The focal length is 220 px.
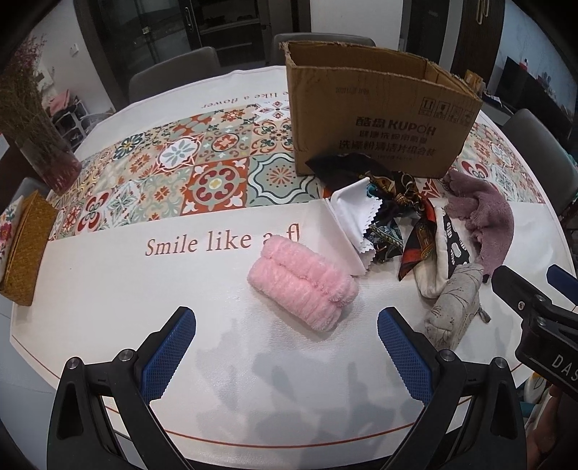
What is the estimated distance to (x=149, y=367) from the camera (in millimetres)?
62

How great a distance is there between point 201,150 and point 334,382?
0.386 m

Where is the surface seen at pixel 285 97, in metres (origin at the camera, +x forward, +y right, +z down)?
(0.415, -0.002, -0.330)

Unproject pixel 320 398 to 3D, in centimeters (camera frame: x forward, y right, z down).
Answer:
(16.9, 3.1, 14.0)

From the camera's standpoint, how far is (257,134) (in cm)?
34.7

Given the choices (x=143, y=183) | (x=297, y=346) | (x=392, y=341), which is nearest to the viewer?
(x=392, y=341)

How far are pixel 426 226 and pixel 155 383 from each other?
0.253m

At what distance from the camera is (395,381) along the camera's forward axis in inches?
6.60

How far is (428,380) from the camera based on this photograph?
5.7 centimetres

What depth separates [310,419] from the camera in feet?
0.523

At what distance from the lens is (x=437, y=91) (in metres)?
0.150

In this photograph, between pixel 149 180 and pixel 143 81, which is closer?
pixel 149 180

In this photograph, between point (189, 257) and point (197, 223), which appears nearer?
point (189, 257)

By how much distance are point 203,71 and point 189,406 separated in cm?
87.5

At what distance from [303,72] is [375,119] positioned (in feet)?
0.307

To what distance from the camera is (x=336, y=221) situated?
192 mm

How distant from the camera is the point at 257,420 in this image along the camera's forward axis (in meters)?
0.161

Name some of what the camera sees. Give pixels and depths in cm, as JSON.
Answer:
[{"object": "fluffy pink rolled towel", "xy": [303, 285], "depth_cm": 18.1}, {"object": "open cardboard box", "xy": [379, 115], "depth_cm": 19.4}]
